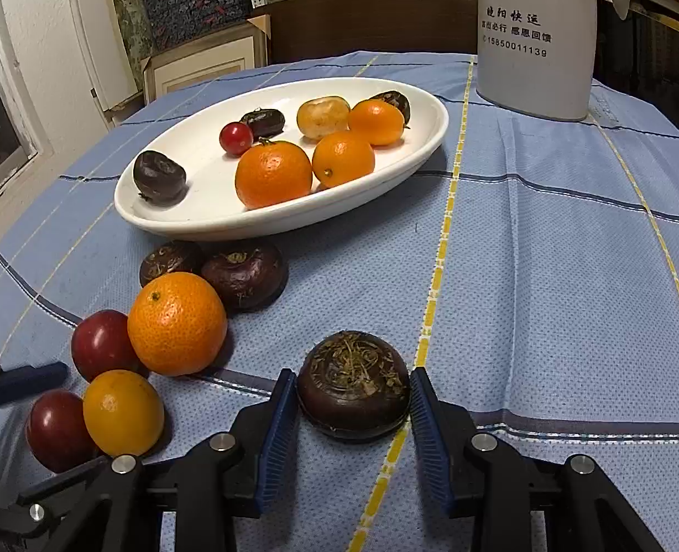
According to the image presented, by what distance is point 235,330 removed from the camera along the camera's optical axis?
15.8 centimetres

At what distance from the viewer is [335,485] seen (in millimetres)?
104

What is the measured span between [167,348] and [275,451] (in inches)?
2.62

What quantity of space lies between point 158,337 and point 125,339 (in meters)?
0.031

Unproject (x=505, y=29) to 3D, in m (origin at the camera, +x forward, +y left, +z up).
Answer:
(0.243, -0.160, 0.249)

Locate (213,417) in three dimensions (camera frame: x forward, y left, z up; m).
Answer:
(0.128, 0.054, -0.059)

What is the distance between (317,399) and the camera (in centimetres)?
10.7

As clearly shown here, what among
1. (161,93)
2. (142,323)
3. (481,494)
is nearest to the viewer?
(481,494)

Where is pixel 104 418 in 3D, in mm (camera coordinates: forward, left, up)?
(99, 91, -53)

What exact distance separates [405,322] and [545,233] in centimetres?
10.4

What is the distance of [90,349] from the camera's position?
0.404 ft

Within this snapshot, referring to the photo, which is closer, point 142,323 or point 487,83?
point 142,323

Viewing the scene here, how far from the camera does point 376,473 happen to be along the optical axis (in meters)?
0.104

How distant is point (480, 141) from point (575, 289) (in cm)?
16.1

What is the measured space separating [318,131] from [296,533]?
25.2cm

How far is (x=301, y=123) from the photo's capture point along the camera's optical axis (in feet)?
0.822

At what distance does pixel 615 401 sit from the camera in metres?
0.100

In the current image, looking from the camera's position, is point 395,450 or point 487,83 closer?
point 395,450

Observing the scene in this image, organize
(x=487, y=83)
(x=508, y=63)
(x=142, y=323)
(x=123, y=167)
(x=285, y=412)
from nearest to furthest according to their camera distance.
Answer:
(x=285, y=412) → (x=142, y=323) → (x=508, y=63) → (x=487, y=83) → (x=123, y=167)

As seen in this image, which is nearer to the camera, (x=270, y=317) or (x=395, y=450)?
(x=395, y=450)

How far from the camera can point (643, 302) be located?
126 millimetres

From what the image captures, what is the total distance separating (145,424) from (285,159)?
144 mm

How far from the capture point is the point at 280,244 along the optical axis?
19.7 centimetres
